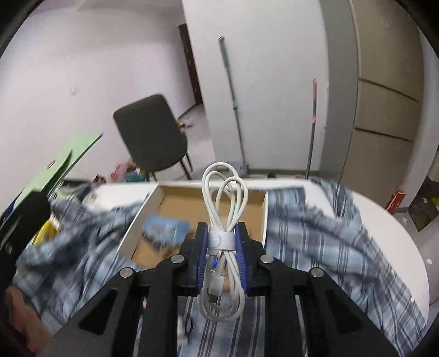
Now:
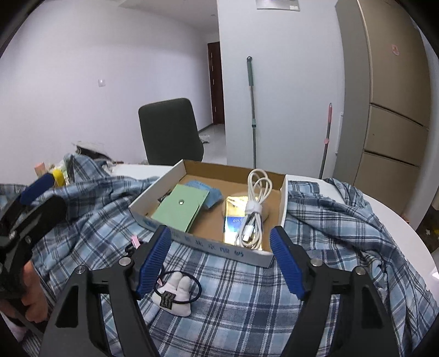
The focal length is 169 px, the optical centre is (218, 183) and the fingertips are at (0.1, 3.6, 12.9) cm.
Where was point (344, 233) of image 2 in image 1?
[326, 259]
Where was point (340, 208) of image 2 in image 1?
[325, 229]
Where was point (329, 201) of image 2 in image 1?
[314, 217]
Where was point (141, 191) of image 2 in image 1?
[125, 228]
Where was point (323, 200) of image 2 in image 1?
[308, 215]
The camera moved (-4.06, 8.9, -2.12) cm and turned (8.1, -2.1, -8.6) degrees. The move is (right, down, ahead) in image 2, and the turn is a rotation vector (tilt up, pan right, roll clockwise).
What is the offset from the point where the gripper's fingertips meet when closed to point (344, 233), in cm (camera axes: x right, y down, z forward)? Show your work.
In image 1: (326, 259)
Lens distortion: too large to triangulate
Depth ≈ 19.3 cm
Right of the camera ≈ 18.9 cm
Down from the camera ≈ 7.5 cm
Offset = (right, down, depth) − fingertips = (18.9, 7.5, 19.3) − (0.1, 3.6, 12.9) = (18.8, 3.9, 6.4) cm
Is that point where the fingertips would close? no
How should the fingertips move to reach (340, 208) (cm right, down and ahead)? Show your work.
In image 1: (325, 229)
Lens distortion: too large to triangulate
Depth ≈ 22.9 cm
Right of the camera ≈ 20.7 cm
Down from the camera ≈ 4.3 cm
Offset = (right, down, depth) − fingertips = (20.7, 4.3, 22.9) − (0.1, 3.6, 12.9) = (20.6, 0.7, 10.0) cm
Is that point where the fingertips would close? no
